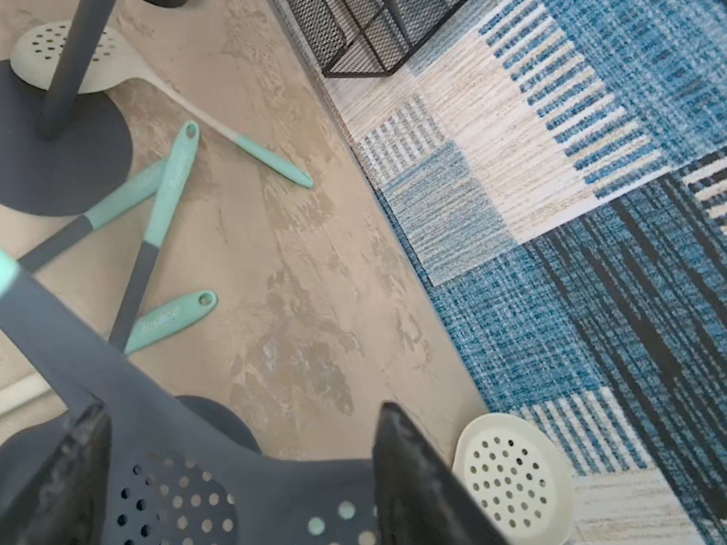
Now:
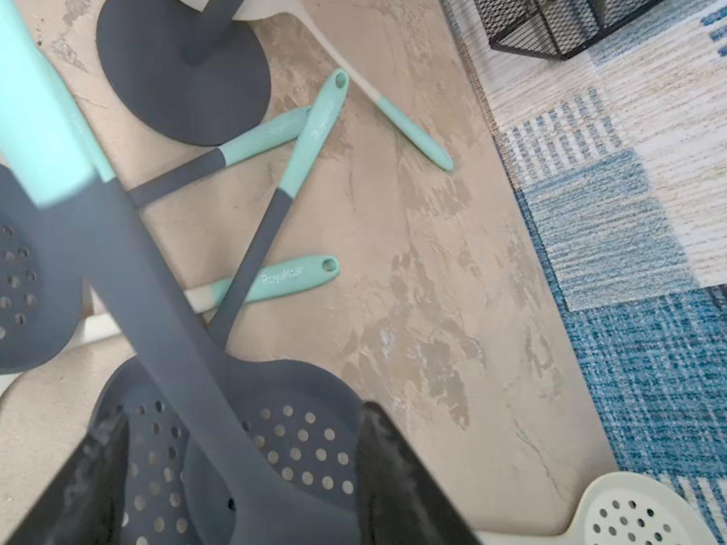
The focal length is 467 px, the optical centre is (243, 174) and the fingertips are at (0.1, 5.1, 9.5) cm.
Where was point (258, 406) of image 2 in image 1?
[146, 448]
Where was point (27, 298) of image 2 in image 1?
out of view
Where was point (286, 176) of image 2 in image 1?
[149, 227]
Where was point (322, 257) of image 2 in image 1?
[198, 293]
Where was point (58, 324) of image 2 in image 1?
out of view
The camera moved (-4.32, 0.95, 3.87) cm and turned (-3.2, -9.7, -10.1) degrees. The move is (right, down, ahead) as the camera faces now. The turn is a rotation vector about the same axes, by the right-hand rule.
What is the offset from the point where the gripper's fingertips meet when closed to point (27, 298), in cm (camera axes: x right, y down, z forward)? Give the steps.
In image 1: out of view, so can't triangulate
Estimated depth: about 22.5 cm
Right of the camera: about -10.4 cm
Down from the camera: about 5.6 cm
From the fingertips = (right, down, depth) - fingertips = (-10.4, 5.6, 22.5) - (0.1, 5.1, 9.5) = (-10.5, 0.5, 13.0) cm
Between the fingers? no
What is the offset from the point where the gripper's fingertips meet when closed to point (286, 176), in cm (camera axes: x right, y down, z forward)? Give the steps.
In image 1: (149, 227)
Lens distortion: small
Without the rotation = (149, 227) rotated by (3.2, 9.7, 10.1) degrees = (224, 190)
Parallax in x = 224 - 286 = -62 px
Pixels from centre = 224 - 243 = -19 px
Depth = (focal length * move right - pixels from centre * move ahead) / parallax = (467 * (-4.32) - (-19) * 3.87) / (-62) = (-2017.44 - (-73.53)) / (-62) = -1943.91 / (-62) = 31.4 cm
Right of the camera = (x - centre x) * depth / focal length = (286 - 243) * 31.4 / 467 = 2.9 cm
Down from the camera = (y - centre y) * depth / focal length = (176 - 174) * 31.4 / 467 = 0.1 cm
From the fingertips = (right, down, depth) - fingertips = (2.9, 0.1, 31.4) - (0.1, 5.1, 9.5) = (2.8, -5.0, 21.9) cm
Between the fingers? no
